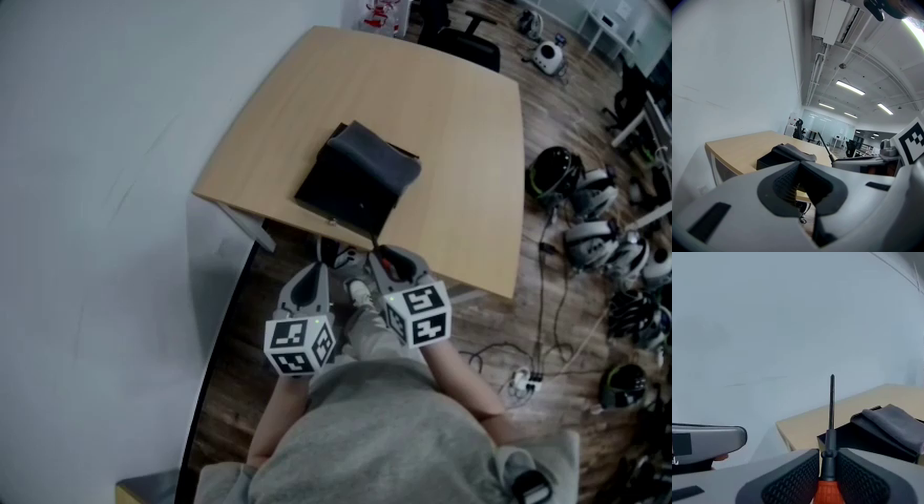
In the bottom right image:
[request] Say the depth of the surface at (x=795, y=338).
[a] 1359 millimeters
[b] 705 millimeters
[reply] [b] 705 millimeters
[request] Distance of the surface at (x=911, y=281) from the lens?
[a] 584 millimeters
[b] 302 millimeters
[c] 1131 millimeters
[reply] [c] 1131 millimeters
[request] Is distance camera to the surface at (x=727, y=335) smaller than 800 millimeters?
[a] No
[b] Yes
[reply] [b] Yes
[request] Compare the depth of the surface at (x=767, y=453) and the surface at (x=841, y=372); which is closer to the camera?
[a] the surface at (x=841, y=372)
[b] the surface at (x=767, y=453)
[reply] [b] the surface at (x=767, y=453)
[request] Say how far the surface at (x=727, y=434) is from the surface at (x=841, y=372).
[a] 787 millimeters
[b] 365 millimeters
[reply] [a] 787 millimeters
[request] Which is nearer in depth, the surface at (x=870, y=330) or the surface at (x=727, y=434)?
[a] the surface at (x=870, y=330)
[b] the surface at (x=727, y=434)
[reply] [b] the surface at (x=727, y=434)
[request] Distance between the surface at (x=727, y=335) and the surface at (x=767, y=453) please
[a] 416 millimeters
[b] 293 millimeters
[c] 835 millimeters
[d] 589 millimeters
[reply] [d] 589 millimeters
